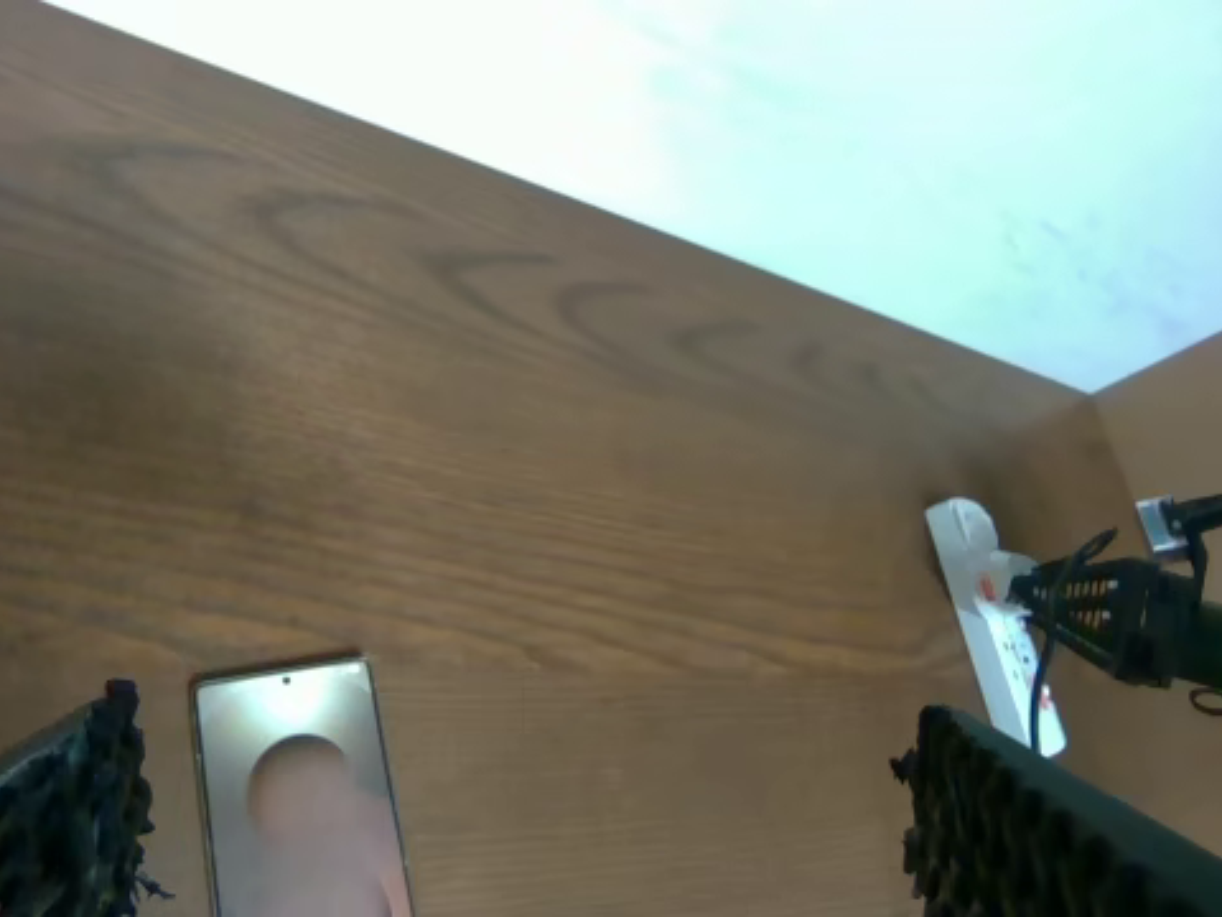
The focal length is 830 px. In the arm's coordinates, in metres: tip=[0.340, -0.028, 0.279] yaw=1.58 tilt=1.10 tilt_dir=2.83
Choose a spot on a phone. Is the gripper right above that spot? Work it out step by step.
Phone: at (301, 831)
Going straight down, the gripper lands at: (130, 889)
Offset right in the picture ~ 0.059 m
Offset up in the picture ~ 0.023 m
Picture right, in the arm's axes = (cos(yaw), sin(yaw)) = (cos(1.58), sin(1.58)) = (-0.009, 1.000)
Picture up, in the arm's axes = (-sin(yaw), cos(yaw)) = (-1.000, -0.009)
Move = offset right * picture right + offset up * picture up = 0.059 * (-0.009, 1.000) + 0.023 * (-1.000, -0.009) = (-0.024, 0.059) m
Target = tip + move = (0.340, -0.028) + (-0.024, 0.059) = (0.316, 0.031) m
Distance to move = sqrt((-0.024)**2 + 0.059**2) = 0.064 m
Lined up (within 0.02 m)? 0.064 >= 0.02, so no
